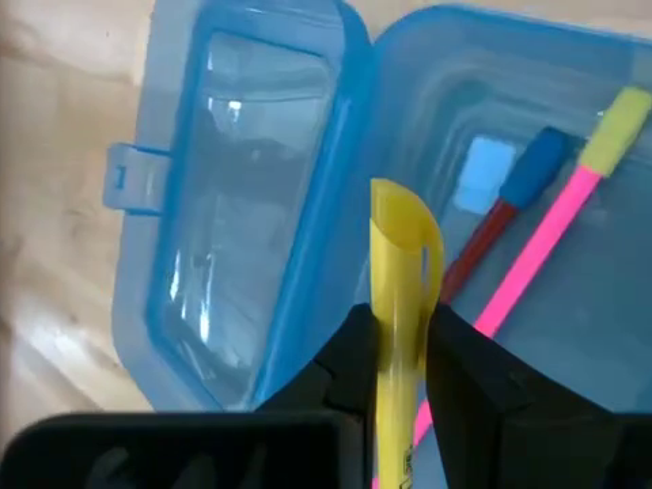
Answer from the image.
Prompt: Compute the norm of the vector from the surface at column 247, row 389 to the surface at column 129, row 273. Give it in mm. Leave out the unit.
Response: 115

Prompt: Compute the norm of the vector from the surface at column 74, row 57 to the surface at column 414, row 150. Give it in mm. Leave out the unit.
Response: 271

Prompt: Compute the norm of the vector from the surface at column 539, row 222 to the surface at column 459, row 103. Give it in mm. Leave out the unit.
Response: 50

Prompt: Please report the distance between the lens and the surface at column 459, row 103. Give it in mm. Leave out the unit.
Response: 154

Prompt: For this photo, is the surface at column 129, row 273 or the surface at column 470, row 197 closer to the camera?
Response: surface at column 470, row 197

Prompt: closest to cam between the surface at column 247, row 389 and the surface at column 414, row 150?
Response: surface at column 414, row 150

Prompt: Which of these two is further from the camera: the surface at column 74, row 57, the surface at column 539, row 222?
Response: surface at column 74, row 57

